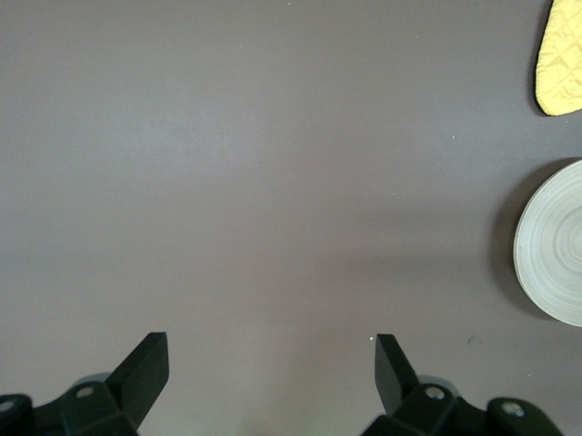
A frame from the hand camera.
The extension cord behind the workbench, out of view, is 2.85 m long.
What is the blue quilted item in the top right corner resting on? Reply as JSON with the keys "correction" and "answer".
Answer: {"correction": "The quilted item is yellow, not blue.", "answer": "a plain grey surface"}
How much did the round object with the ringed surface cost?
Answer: The photo can't show what it cost, so I can't tell.
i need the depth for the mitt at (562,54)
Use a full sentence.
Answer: As far as I can tell, the mitt at (562,54) is 22.6 inches from the camera.
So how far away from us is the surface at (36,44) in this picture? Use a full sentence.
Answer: The camera is separated from the surface at (36,44) by 23.4 inches.
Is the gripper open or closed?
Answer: The gripper is open, with its two jaws well apart.
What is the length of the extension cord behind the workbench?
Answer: 2.85 m
